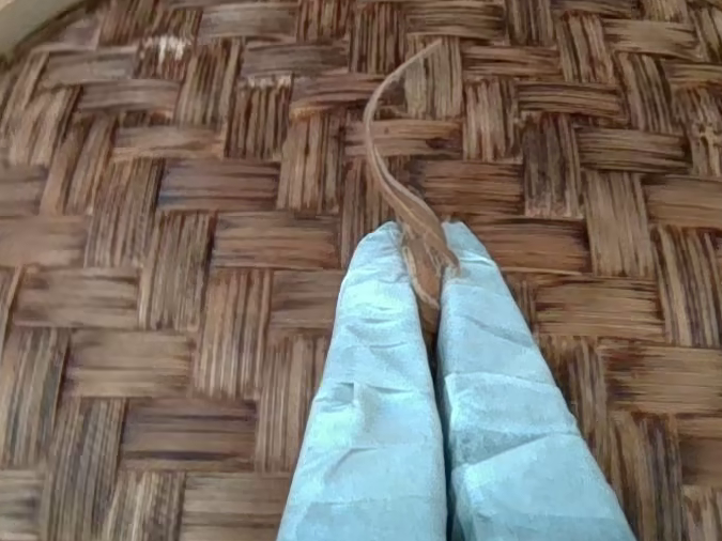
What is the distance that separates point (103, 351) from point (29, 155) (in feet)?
0.183

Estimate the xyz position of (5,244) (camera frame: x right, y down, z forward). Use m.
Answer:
(-0.080, -0.006, 0.156)

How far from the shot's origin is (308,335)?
0.482 ft

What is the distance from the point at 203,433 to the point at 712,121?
0.454 feet

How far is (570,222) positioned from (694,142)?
39 millimetres

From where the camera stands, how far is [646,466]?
0.429 ft

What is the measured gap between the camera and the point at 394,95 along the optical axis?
0.174 m

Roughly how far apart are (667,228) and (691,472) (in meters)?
0.053

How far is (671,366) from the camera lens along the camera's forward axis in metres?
0.139

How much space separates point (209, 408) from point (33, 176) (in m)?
0.072

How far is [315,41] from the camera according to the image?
0.593 ft

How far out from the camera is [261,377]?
0.143 metres

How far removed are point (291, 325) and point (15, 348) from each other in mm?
58

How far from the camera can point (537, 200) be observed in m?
0.159

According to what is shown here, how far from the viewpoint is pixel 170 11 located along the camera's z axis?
184mm

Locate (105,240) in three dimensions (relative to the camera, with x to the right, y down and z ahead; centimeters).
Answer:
(-5.7, -0.7, 15.5)

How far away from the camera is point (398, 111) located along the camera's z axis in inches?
6.79

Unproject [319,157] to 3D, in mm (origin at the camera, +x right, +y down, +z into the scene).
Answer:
(-10, -27, 166)
